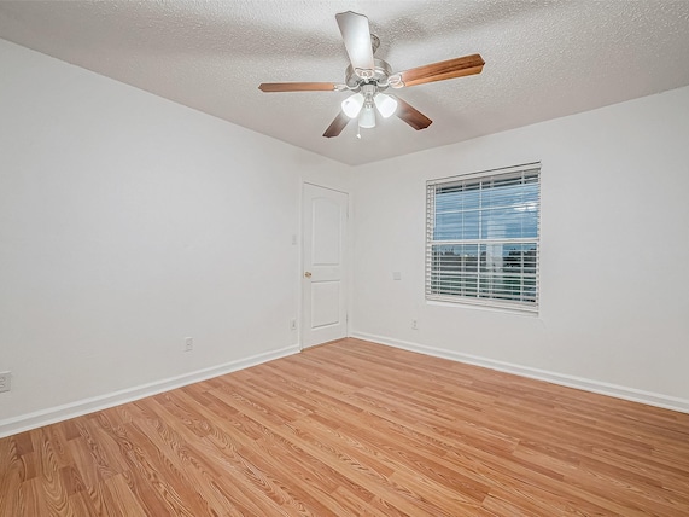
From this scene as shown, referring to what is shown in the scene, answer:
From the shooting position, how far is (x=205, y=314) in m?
3.11

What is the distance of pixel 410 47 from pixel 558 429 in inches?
109

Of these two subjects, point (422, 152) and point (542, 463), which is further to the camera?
point (422, 152)

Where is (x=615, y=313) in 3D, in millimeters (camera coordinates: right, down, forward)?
(2353, 474, 2574)

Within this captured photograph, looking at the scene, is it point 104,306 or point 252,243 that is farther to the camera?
point 252,243

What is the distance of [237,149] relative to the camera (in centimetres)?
334

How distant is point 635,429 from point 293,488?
7.66 ft

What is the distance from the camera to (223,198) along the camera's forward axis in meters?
3.25

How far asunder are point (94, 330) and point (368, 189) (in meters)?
3.39

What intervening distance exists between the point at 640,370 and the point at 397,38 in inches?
125

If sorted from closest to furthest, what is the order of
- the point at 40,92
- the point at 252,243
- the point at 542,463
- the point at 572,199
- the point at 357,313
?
the point at 542,463, the point at 40,92, the point at 572,199, the point at 252,243, the point at 357,313

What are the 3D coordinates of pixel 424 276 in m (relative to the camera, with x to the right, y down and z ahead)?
(1.02, 0.22, 3.88)

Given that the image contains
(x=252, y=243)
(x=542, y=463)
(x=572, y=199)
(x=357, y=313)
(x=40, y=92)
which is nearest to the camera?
(x=542, y=463)

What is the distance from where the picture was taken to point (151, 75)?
8.14 ft

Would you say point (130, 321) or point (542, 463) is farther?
point (130, 321)

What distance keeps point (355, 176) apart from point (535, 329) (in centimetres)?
306

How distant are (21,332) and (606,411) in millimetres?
4269

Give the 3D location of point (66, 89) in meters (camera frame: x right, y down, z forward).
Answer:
(-2.00, -1.22, 2.36)

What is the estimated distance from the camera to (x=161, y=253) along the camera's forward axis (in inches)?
111

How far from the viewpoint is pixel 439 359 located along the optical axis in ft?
11.9

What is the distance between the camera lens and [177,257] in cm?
293

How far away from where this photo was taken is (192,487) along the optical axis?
1630mm

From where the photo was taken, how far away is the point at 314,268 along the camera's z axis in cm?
416
